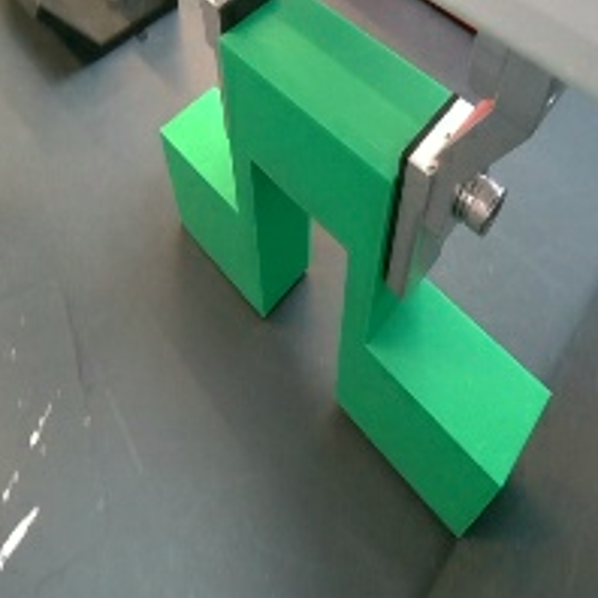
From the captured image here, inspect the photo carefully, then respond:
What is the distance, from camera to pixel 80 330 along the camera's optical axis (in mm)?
207

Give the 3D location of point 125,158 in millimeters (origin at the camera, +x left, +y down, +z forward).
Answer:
(93, -56, 249)

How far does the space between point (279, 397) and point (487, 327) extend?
9.8cm

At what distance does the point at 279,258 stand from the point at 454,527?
0.335 feet

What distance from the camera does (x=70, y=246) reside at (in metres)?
0.225

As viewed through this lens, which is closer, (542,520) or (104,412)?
(542,520)

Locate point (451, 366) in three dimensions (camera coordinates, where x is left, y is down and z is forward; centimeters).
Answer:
(-4.9, 1.6, 15.2)

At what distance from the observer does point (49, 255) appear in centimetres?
22.3

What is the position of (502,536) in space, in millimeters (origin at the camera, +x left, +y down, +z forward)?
(-69, 60, 160)

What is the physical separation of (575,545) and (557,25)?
12.5 centimetres

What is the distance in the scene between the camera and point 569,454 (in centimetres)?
16.5

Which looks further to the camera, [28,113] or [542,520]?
[28,113]

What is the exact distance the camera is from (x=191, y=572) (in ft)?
0.558

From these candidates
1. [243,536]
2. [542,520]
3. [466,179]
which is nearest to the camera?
[466,179]

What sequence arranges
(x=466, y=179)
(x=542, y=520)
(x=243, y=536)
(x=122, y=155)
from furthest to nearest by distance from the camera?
(x=122, y=155) > (x=243, y=536) > (x=542, y=520) > (x=466, y=179)

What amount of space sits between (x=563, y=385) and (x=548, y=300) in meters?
0.043

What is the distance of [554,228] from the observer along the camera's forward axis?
0.238 meters

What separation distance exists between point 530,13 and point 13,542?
7.83 inches

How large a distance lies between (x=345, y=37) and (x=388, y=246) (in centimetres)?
4.7

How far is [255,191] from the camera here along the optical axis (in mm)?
165

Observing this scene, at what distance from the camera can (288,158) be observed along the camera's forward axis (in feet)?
0.445

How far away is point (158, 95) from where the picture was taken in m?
0.270

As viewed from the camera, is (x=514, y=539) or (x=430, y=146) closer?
(x=430, y=146)
